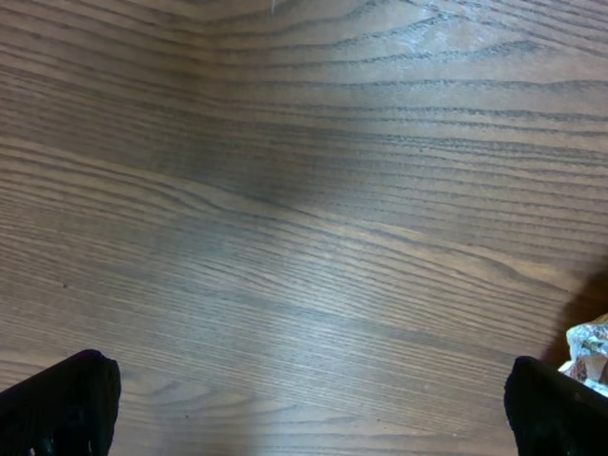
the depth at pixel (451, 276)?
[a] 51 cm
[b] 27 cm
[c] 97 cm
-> [b]
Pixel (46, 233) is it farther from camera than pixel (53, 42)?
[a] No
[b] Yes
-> [b]
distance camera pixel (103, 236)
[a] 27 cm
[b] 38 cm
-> [a]
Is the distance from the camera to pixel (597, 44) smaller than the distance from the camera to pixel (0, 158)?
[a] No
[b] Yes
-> [b]
